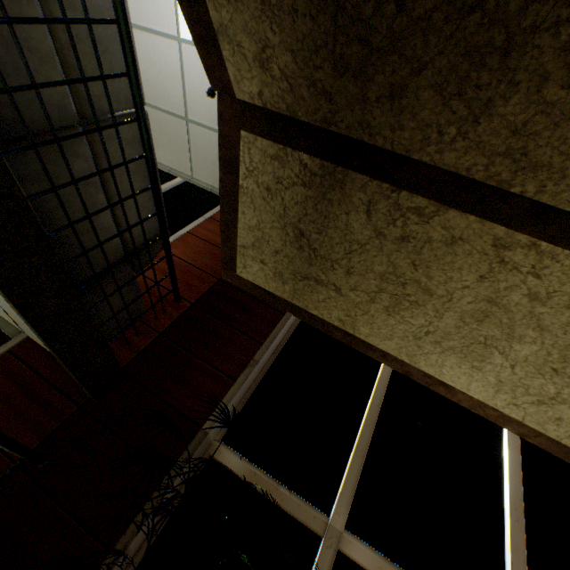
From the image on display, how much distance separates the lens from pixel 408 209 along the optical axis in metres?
2.06

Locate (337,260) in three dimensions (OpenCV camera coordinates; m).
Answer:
(0.49, -0.23, 2.64)

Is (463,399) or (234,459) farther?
(463,399)

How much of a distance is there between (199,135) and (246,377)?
3.99 metres

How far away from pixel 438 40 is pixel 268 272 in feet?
7.71

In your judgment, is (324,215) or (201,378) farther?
(201,378)

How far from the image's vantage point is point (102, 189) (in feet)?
6.70

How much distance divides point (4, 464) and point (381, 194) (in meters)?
3.44

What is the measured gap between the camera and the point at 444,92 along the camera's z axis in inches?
53.6

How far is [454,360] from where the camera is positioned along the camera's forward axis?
267 cm

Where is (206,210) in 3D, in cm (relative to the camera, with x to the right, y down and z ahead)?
(-138, -131, 501)

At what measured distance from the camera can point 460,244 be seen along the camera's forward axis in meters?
2.03

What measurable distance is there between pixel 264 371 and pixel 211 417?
29.4 inches

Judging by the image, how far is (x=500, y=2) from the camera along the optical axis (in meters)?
1.01

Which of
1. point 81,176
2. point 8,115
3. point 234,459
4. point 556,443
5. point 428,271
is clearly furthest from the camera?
point 556,443

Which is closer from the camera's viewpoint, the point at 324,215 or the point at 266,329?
the point at 324,215

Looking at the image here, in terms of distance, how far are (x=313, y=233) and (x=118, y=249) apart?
1680mm

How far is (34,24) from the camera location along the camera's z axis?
4.29 feet

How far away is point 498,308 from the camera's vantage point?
2.17 m

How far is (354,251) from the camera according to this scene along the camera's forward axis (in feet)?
8.18

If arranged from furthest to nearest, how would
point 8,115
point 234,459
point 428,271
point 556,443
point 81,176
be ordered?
point 556,443 → point 234,459 → point 428,271 → point 81,176 → point 8,115

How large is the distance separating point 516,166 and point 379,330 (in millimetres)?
1802

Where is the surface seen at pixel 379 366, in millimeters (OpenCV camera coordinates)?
(1121, 963, 3369)
